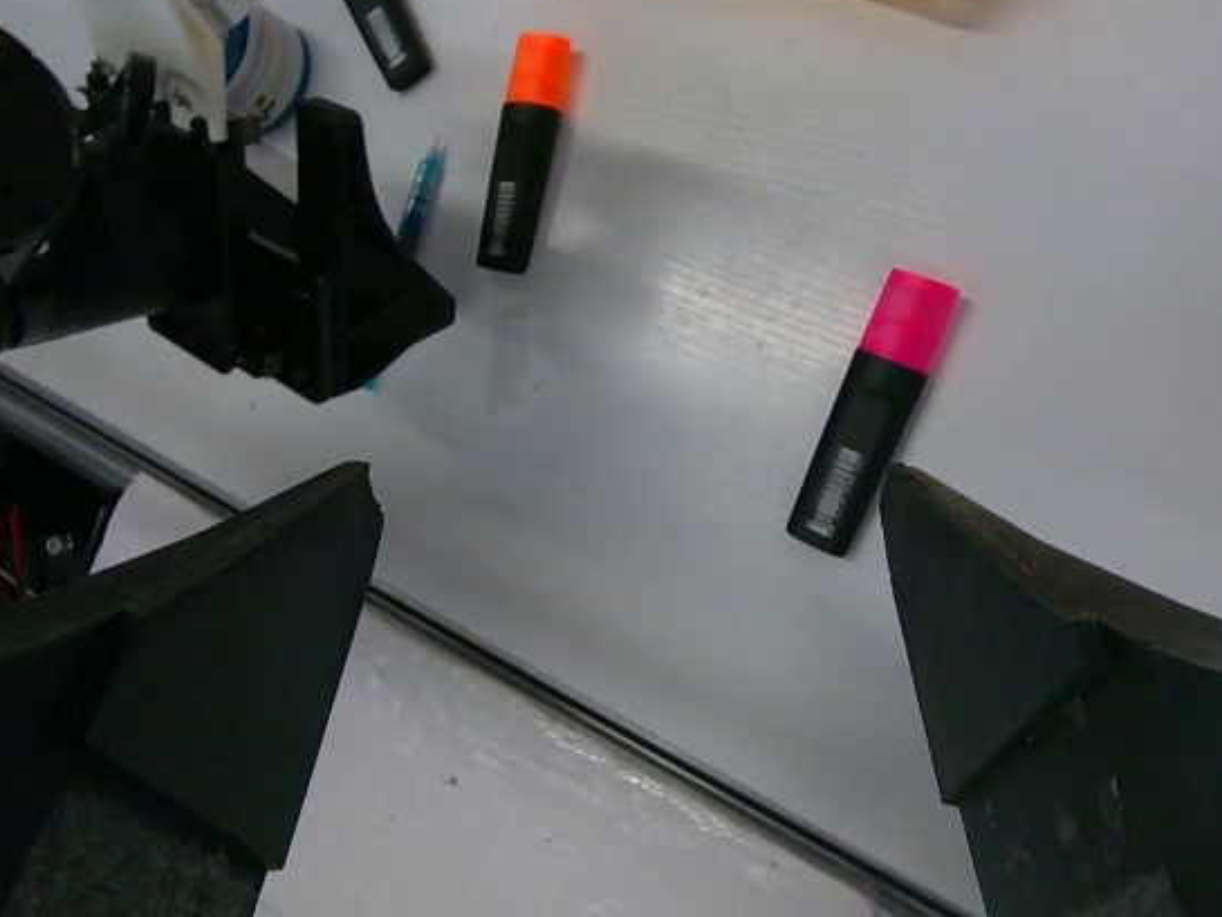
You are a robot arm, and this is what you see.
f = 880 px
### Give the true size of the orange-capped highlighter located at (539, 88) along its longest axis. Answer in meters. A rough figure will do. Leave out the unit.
0.11

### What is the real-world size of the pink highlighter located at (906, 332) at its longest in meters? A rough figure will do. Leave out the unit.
0.10

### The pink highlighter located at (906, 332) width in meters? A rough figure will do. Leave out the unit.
0.03

